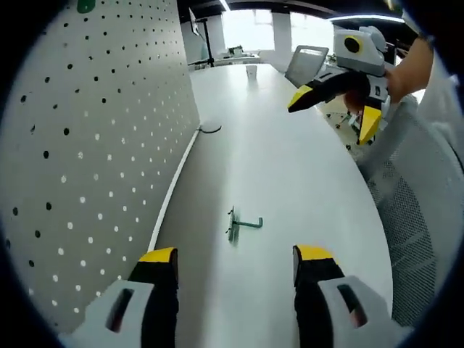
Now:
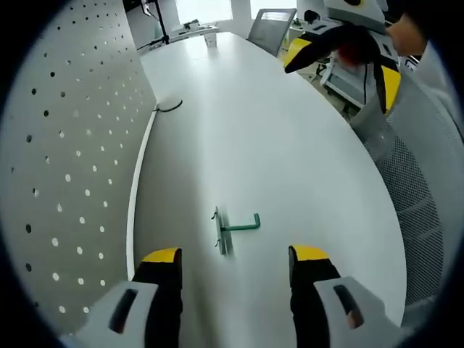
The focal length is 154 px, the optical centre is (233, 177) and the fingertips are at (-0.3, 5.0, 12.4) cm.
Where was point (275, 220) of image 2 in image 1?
[275, 224]
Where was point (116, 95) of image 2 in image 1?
[162, 104]
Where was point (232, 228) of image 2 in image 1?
[241, 223]
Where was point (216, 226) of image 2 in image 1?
[229, 219]
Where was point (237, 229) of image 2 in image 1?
[244, 225]
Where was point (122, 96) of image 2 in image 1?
[167, 107]
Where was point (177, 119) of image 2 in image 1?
[216, 141]
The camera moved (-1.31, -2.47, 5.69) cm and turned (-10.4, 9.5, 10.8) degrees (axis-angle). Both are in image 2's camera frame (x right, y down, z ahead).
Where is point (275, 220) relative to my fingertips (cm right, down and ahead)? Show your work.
Same point in image 1: (275, 224)
Lens distortion: small
With the camera's turn undone = (275, 224) rotated by (10.4, -9.5, -10.8) degrees = (253, 188)
Disparity in y = 188 - 220 = -32 px
Pixels from centre = 188 - 177 = 11 px
Depth = (focal length * move down - pixels from centre * move ahead) / disparity = (154 * (-2.47) - 11 * 5.69) / (-32) = (-380.38 - 62.59) / (-32) = -442.97 / (-32) = 13.8 cm
Right of the camera ≈ 3.9 cm
Down from the camera ≈ 4.1 cm
Offset = (right, down, depth) - fingertips = (3.9, 4.1, 13.8) - (-0.3, 5.0, 12.4) = (4.2, -0.9, 1.4) cm
Between the fingers? maybe
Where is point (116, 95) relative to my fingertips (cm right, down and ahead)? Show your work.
Same point in image 1: (162, 104)
Lens distortion: too large to triangulate
Depth ≈ 13.2 cm
Right of the camera ≈ -15.1 cm
Down from the camera ≈ -10.5 cm
Offset = (right, down, depth) - fingertips = (-15.1, -10.5, 13.2) - (-0.3, 5.0, 12.4) = (-14.8, -15.5, 0.8) cm
Between the fingers? no
